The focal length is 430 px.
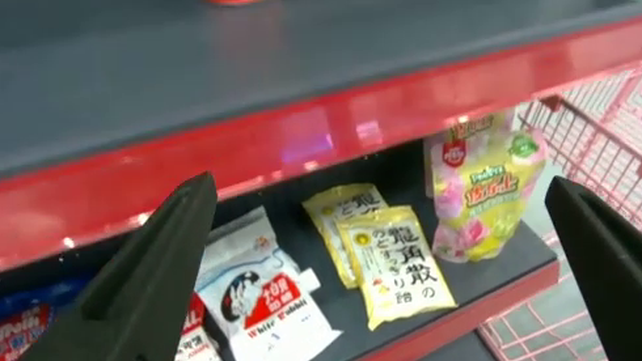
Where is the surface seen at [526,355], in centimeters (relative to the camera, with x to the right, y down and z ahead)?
(46.9, 40.0, 92.7)

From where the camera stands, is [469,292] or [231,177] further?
[469,292]

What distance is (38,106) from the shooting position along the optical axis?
25.9 cm

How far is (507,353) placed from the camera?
3.248ft

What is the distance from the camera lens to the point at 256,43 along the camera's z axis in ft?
1.00

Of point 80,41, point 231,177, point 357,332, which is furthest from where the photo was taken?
point 357,332

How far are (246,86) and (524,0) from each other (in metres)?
0.24

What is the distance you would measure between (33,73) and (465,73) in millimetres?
278

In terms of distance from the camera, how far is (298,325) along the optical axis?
22.21 inches

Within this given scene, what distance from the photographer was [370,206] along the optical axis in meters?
0.73

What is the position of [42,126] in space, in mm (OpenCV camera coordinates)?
(-149, -29, 243)

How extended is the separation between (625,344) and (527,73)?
257 mm

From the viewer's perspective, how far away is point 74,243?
0.23m

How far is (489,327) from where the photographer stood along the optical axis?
0.95 meters

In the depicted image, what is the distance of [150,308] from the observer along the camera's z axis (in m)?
0.09

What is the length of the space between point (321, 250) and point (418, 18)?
43.2cm

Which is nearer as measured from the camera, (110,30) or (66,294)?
(110,30)

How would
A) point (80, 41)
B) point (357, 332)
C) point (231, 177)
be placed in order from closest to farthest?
point (231, 177) → point (80, 41) → point (357, 332)

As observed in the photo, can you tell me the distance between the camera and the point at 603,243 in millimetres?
91

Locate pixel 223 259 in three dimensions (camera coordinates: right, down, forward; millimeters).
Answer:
(-136, 113, 610)

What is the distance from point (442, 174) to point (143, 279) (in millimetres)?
531

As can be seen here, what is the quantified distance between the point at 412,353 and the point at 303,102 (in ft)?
1.55

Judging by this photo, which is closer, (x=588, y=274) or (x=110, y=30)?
(x=588, y=274)
